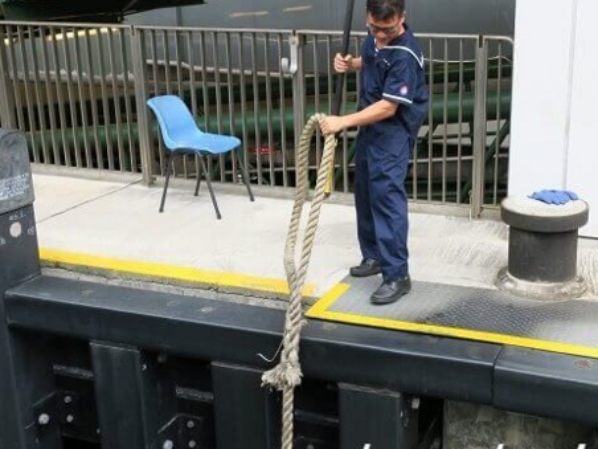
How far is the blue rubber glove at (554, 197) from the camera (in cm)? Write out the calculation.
Edge pixels: (529, 196), (579, 199)
Real size ≈ 29.2 cm
Apparent size = √((579 - 529)² + (199 - 196)²) = 50 px
Focal length ≈ 780 px
Depth = focal length × real size / apparent size = 780 × 29.2 / 50 = 455.5 cm
